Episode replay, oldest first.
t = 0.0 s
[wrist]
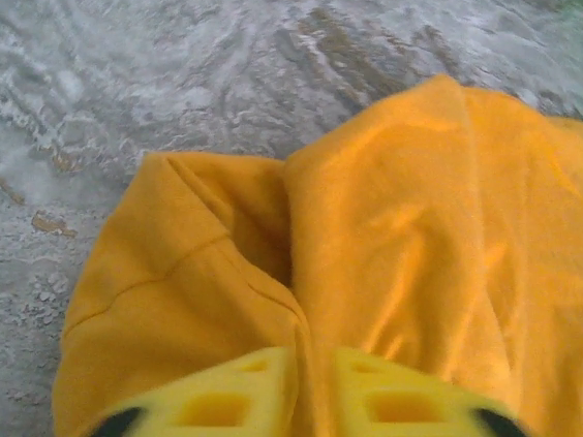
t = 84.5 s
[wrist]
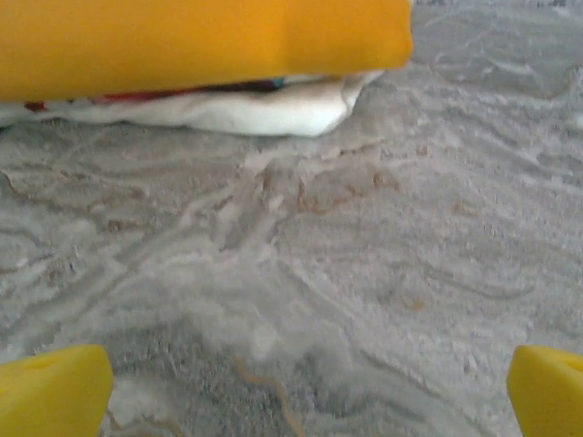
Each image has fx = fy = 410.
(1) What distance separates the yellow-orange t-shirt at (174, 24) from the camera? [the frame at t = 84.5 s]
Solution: 21cm
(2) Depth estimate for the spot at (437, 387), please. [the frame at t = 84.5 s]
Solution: 15cm
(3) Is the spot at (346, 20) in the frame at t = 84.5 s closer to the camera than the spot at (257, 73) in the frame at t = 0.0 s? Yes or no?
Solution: No
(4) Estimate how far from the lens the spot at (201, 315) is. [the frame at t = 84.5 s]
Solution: 17cm
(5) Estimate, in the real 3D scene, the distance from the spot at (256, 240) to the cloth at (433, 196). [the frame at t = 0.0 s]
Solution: 6cm
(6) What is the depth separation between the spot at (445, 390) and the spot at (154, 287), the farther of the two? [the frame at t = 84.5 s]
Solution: 3cm
